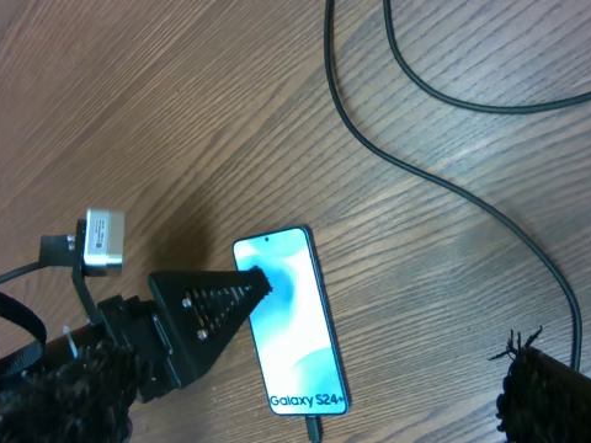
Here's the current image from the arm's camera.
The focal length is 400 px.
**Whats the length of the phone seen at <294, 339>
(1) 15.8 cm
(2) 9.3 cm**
1

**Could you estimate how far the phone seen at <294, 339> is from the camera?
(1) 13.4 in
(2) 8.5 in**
1

